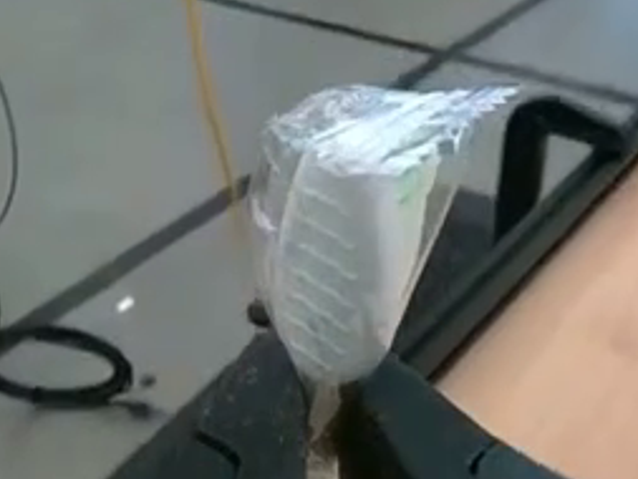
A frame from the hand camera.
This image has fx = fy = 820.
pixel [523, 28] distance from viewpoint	2.9m
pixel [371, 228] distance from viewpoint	0.1m
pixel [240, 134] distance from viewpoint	2.3m
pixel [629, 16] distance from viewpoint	2.9m
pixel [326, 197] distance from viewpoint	0.1m
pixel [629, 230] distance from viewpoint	0.5m
